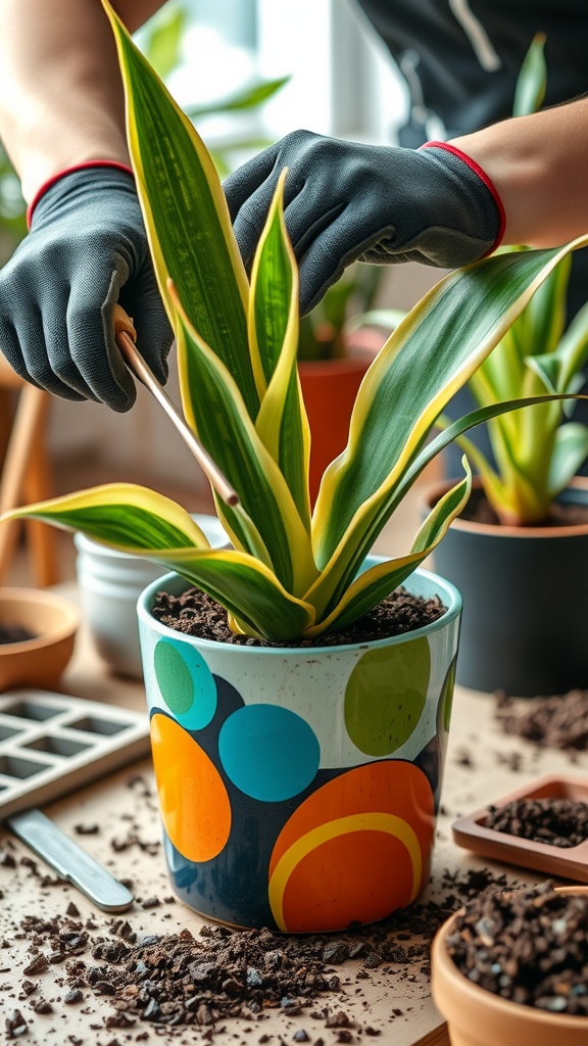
The estimated depth of the white plastic pot @ <121, 596> from the camera is 1231 mm.
The breadth of the ceramic planter @ <299, 767> is about 194 mm.
From the image, the width of the gray gardening glove @ <365, 206> is estimated at 95 mm.
From where the picture was taken, the gray gardening glove @ <365, 206> is about 938 mm away.
The range from the camera to the ceramic planter @ <299, 767> is 891 mm.
